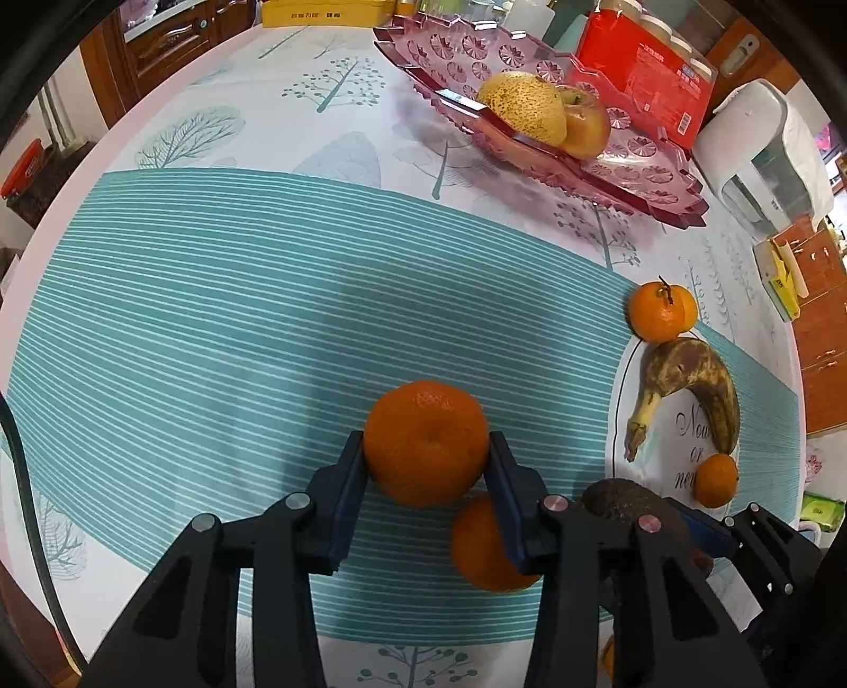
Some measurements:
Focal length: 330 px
To bring the orange at column 424, row 431 to the red apple, should the robot move it toward the left or the right side of the image?
=> right
What horizontal direction, left or right, takes the pink tray at column 639, row 173 to the orange at column 424, row 431 in this picture?
=> left
Is the orange at column 424, row 431 wider than a width of 0.017 meters?
=> yes
With respect to the image's vertical axis, is the red apple displaced down or up from the orange at column 424, row 431?
=> up
To get the orange at column 424, row 431 onto the pink tray at column 639, row 173, is the required image direction down or up?
=> up
Does the orange at column 424, row 431 lie farther from the camera than the red apple, or closer to it?
=> closer
If the pink tray at column 639, row 173 were pushed to the orange at column 424, row 431, would it move closer to the viewer or farther from the viewer?
=> closer
